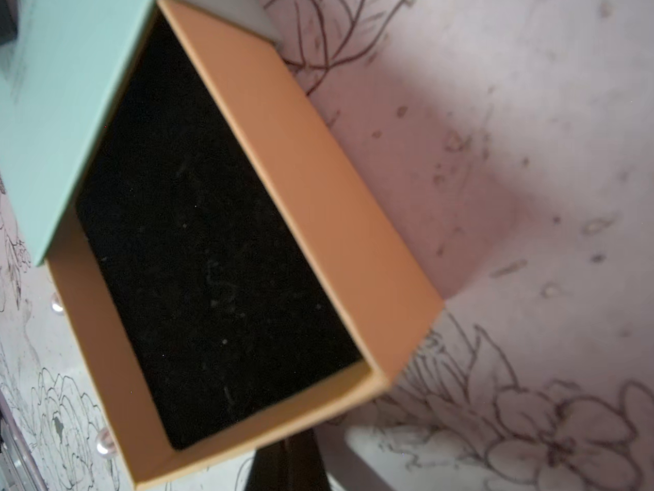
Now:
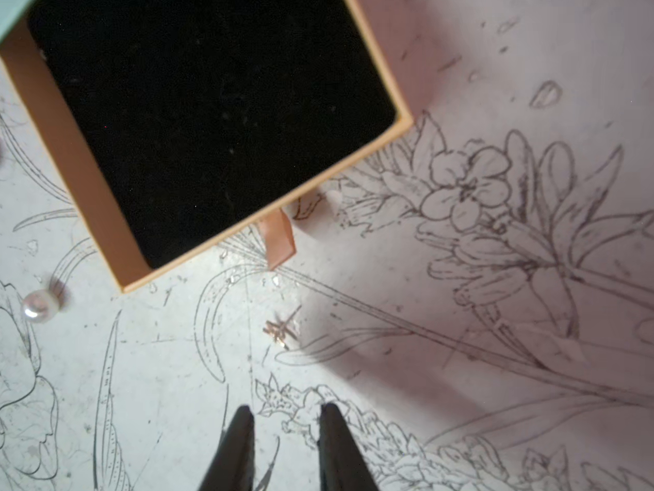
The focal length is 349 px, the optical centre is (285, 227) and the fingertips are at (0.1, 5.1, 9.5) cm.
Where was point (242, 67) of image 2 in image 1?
[224, 252]
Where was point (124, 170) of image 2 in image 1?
[145, 348]
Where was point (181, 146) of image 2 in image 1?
[184, 327]
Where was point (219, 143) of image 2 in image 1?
[214, 331]
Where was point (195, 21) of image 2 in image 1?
[182, 206]
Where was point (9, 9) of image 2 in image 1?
[51, 217]
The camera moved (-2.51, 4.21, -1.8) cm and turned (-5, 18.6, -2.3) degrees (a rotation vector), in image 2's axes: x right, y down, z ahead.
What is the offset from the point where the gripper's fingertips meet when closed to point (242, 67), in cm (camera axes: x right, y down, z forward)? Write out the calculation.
Match in image 1: (224, 252)
Lens distortion: small
Corrected for the turn = (224, 252) rotated by (5, -18.6, 2.3) degrees = (95, 217)
Shift in y = 217 - 67 = 150 px
Pixels from centre = 217 - 227 = -10 px
Depth = (focal length · move down - pixels from centre · move ahead) / shift = (349 · 4.21 - (-10) · (-1.8)) / 150 = (1469.29 - 18) / 150 = 1451.29 / 150 = 9.7 cm
Right of the camera ≈ -1.2 cm
Down from the camera ≈ -4.1 cm
From the fingertips = (right, down, depth) - fingertips = (-1.2, -4.1, 9.7) - (0.1, 5.1, 9.5) = (-1.3, -9.2, 0.2) cm
Between the fingers? no
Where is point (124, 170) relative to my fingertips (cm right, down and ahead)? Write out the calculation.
Match in image 1: (145, 348)
Lens distortion: small
Corrected for the turn = (145, 348) rotated by (5, -18.6, 2.3) degrees = (-11, 328)
Shift in y = 328 - 170 = 158 px
Pixels from centre = 328 - 227 = 101 px
Depth = (focal length · move down - pixels from centre · move ahead) / shift = (349 · 4.21 - 101 · (-1.8)) / 158 = (1469.29 - (-181.8)) / 158 = 1651.09 / 158 = 10.4 cm
Right of the camera = (x - centre x) · depth / focal length = (124 - 285) · 10.4 / 349 = -4.8 cm
Down from the camera = (y - centre y) · depth / focal length = (170 - 227) · 10.4 / 349 = -1.7 cm
From the fingertips = (right, down, depth) - fingertips = (-4.8, -1.7, 10.4) - (0.1, 5.1, 9.5) = (-4.9, -6.8, 0.9) cm
Between the fingers? no
